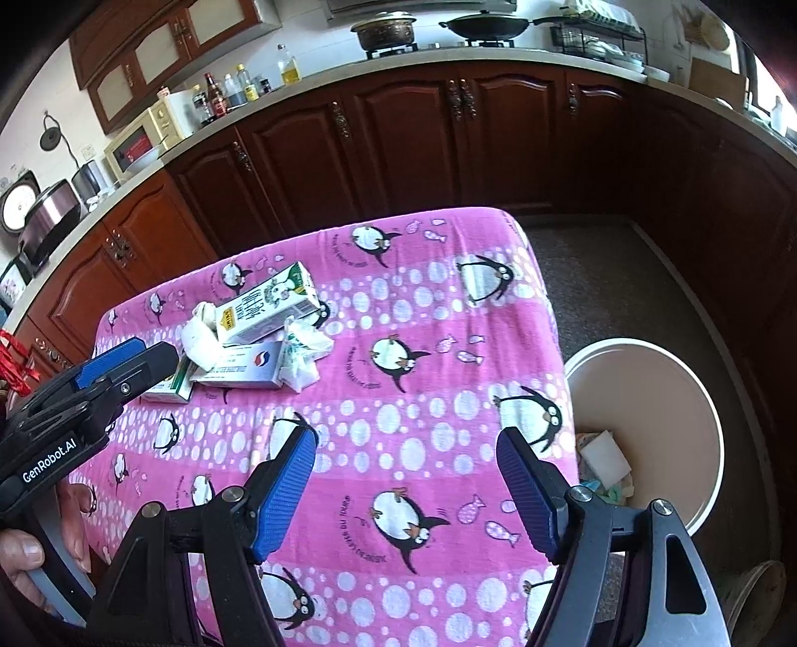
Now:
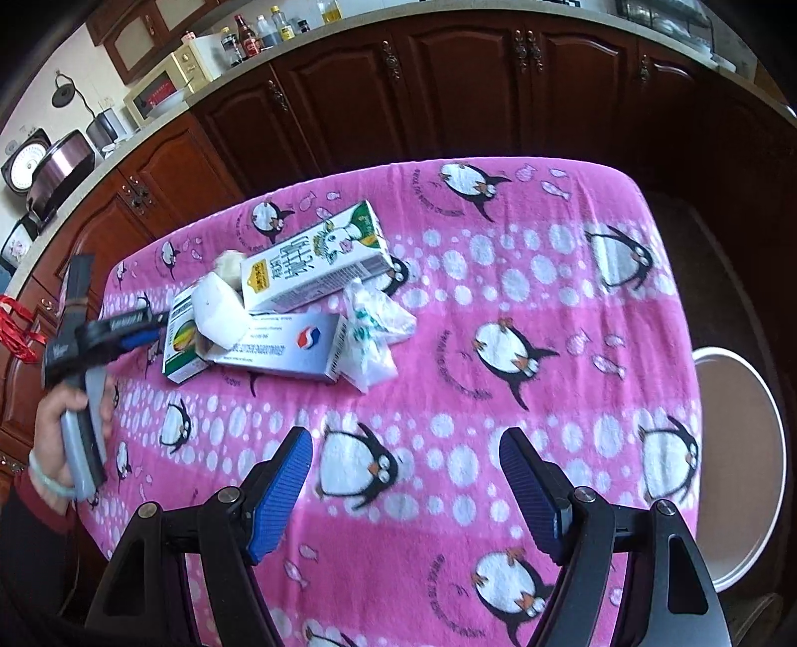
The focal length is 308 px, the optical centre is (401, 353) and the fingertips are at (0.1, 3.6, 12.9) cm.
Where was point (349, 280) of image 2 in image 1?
[287, 318]
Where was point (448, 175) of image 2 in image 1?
[357, 237]
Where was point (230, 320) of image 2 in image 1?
[209, 351]
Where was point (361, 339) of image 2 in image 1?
[291, 353]
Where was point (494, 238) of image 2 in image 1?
[388, 279]
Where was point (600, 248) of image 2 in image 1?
[469, 273]
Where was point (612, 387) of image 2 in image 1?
[471, 371]
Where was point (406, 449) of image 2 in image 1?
[324, 425]
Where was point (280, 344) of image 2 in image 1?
[243, 365]
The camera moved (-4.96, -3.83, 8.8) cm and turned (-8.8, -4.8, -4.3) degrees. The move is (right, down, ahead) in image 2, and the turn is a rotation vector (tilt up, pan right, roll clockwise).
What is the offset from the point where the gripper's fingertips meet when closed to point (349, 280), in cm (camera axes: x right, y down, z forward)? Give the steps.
Match in image 1: (287, 318)
Lens distortion: too large to triangulate
Depth ≈ 22.6 cm
Right of the camera ≈ -3.9 cm
Down from the camera ≈ -5.5 cm
From the fingertips = (right, down, depth) - fingertips = (-3.9, -5.5, 22.6) - (0.1, 3.6, 12.9) = (-4.0, -9.1, 9.7) cm
Between the fingers? no
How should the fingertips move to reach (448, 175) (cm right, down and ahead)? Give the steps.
Match in image 1: (357, 237)
Lens distortion: too large to triangulate
Depth ≈ 21.8 cm
Right of the camera ≈ 3.9 cm
Down from the camera ≈ -14.4 cm
From the fingertips = (right, down, depth) - fingertips = (3.9, -14.4, 21.8) - (0.1, 3.6, 12.9) = (3.8, -18.0, 8.9) cm
Between the fingers? no
